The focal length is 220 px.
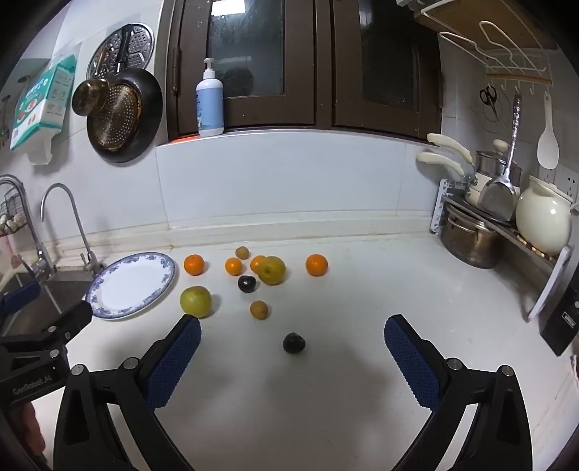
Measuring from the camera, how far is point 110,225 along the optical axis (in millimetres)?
444

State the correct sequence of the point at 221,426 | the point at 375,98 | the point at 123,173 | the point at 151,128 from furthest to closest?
the point at 375,98
the point at 123,173
the point at 151,128
the point at 221,426

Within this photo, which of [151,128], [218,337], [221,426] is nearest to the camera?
[221,426]

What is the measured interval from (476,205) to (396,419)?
1.573 feet

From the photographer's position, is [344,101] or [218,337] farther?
[344,101]

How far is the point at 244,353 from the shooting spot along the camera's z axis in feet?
0.837

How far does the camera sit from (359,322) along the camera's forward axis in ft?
0.986

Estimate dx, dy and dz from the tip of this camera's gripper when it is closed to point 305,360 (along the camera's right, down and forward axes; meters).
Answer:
(0.014, 0.099, 0.119)

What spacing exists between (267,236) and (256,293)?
0.601ft

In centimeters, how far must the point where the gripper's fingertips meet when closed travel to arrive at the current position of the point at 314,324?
18.8

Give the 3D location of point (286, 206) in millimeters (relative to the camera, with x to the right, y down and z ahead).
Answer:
(-15, -96, 497)

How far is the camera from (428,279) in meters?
0.381

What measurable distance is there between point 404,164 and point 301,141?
0.854 feet

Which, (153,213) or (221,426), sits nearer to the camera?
(221,426)

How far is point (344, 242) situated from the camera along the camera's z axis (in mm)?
508

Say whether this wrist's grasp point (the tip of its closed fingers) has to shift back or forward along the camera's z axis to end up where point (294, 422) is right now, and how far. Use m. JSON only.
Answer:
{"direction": "forward", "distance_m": 0.048}

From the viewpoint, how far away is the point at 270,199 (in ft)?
1.585

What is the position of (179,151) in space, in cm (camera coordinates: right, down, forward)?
(-24.0, -20.6, 39.7)

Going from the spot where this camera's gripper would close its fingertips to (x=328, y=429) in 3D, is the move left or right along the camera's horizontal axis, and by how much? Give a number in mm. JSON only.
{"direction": "right", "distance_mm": 35}

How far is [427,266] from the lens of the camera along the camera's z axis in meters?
0.420

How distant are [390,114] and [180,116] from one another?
0.524 m

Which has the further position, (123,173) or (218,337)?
(123,173)

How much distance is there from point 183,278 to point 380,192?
0.480 m

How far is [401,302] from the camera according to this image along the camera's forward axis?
33.3 cm

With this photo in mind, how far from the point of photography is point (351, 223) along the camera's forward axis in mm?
522

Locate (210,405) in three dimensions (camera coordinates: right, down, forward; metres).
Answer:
(-0.090, 0.171, 0.187)

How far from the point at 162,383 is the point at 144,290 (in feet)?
1.176
